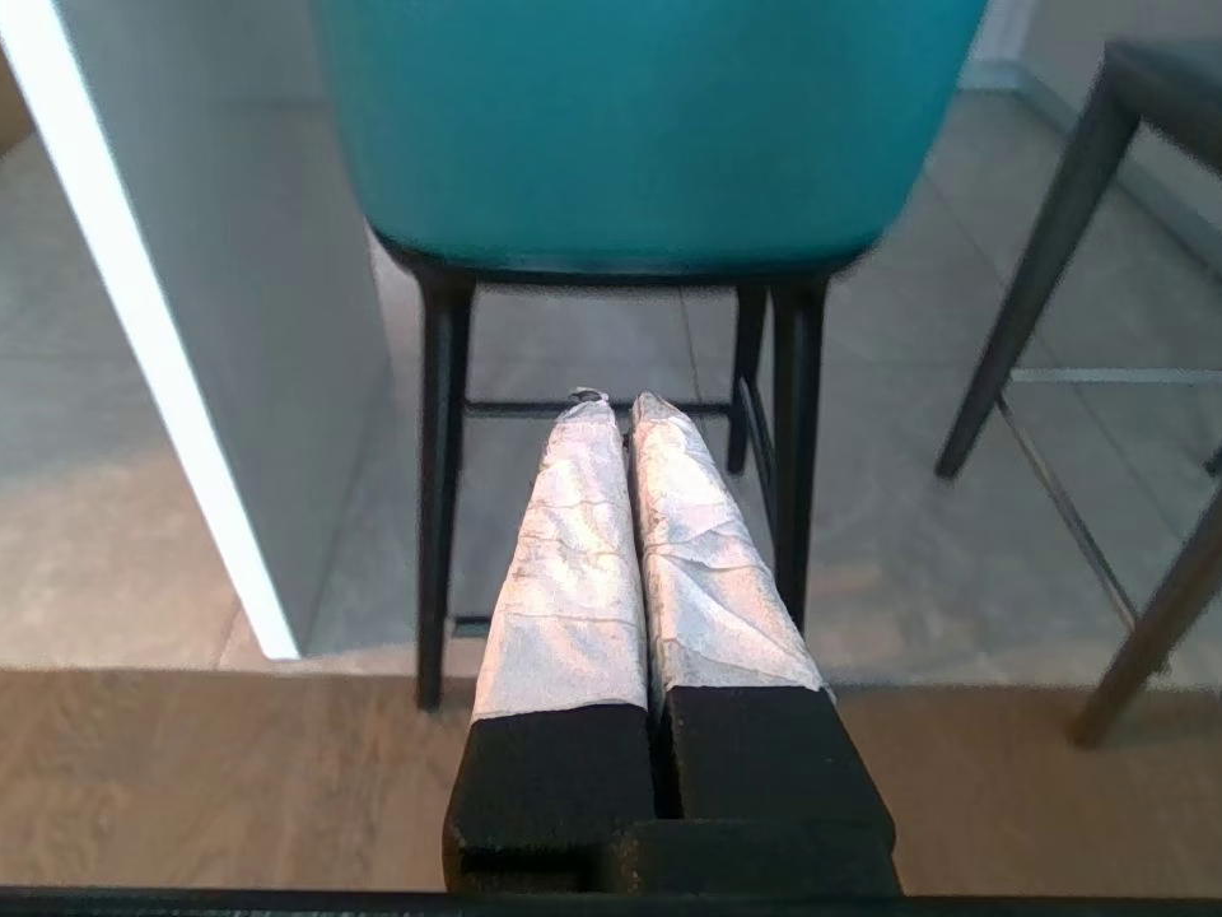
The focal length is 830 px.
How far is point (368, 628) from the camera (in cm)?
99.6
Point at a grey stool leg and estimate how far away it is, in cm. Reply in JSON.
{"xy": [1109, 122], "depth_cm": 82.3}
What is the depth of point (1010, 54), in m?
2.165
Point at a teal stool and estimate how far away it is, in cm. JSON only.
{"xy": [600, 142], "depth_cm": 46.2}
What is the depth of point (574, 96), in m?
0.441
